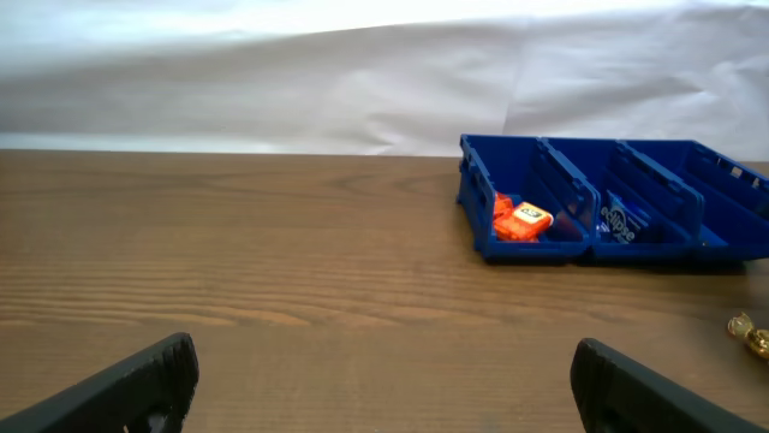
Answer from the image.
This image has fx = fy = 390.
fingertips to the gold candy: 385 mm
